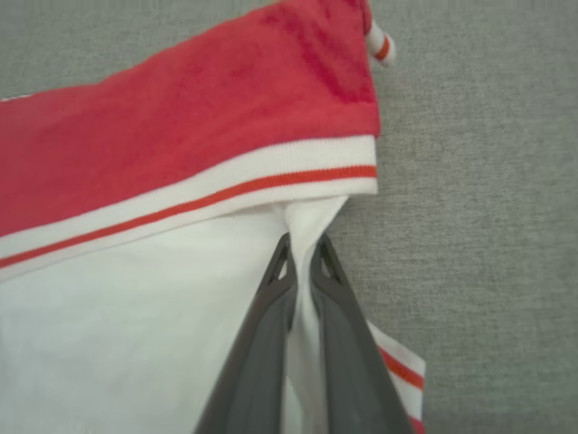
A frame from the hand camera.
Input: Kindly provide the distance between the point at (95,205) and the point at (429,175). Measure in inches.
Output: About 5.4 inches
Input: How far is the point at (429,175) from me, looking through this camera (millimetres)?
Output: About 111 millimetres
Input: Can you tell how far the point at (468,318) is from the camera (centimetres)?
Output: About 9.7 centimetres
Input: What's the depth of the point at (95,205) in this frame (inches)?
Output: About 5.0 inches
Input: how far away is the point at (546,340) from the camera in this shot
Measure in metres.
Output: About 0.092 metres
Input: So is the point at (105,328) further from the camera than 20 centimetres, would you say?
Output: No
